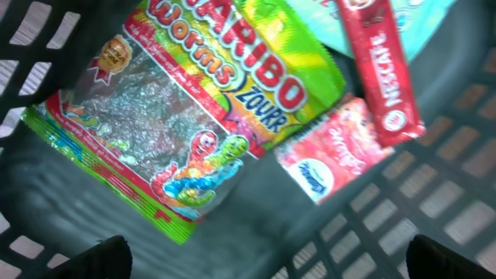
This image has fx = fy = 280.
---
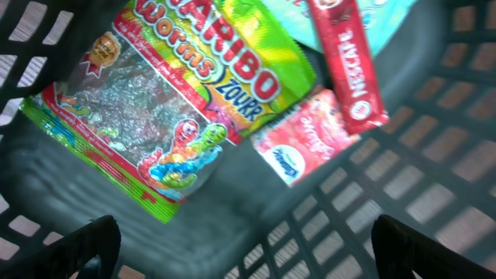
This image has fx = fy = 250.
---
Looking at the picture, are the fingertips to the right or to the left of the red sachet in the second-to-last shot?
left

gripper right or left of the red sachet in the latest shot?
left

